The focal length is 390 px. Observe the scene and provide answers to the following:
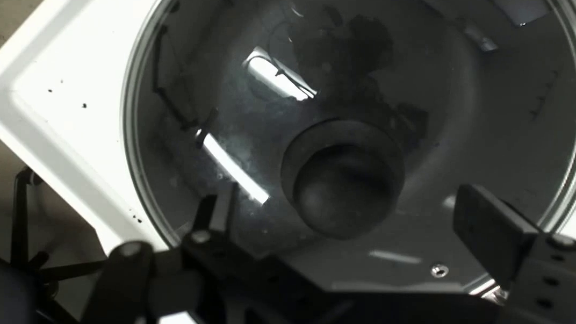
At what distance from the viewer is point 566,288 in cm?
9.3

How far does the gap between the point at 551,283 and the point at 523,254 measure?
1.20 inches

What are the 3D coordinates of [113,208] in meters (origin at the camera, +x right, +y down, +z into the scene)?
(-0.169, 0.045, 0.377)

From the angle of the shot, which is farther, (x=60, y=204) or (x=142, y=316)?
(x=60, y=204)

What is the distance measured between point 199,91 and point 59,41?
0.124m

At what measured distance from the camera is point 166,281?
0.108 meters

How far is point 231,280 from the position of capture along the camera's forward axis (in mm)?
95

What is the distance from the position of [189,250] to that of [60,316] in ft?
4.673

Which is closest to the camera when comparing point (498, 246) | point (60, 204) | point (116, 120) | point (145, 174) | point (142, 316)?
point (142, 316)

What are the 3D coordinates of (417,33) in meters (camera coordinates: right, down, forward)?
(0.092, -0.092, 0.283)

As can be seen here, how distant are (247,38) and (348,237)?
189mm

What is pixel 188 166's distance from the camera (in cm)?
31.5

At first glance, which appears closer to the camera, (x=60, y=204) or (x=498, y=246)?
(x=498, y=246)

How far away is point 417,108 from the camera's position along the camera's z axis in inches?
11.72

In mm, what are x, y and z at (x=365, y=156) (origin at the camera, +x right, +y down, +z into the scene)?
(33, -3, 168)

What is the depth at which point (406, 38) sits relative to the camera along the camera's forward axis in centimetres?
28.7

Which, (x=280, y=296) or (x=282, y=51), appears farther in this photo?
(x=282, y=51)

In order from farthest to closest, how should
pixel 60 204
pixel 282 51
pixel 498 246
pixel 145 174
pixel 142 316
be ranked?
1. pixel 60 204
2. pixel 282 51
3. pixel 145 174
4. pixel 498 246
5. pixel 142 316

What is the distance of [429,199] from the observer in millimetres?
294

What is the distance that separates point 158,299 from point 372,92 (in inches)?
9.49

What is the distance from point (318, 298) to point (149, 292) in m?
0.042

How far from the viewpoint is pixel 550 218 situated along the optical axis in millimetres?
210

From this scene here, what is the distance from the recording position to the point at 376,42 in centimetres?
29.4
